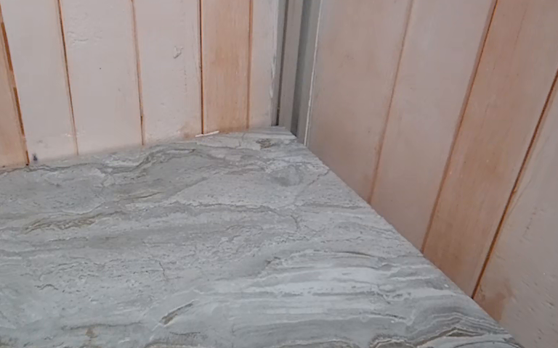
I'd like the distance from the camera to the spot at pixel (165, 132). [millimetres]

It's 505 mm away.

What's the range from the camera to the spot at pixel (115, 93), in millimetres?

The camera is 466 mm from the spot at pixel (115, 93).

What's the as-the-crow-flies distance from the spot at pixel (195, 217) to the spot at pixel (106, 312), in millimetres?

Estimated: 117 mm.

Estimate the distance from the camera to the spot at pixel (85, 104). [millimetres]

It's roughly 459 mm from the lens.

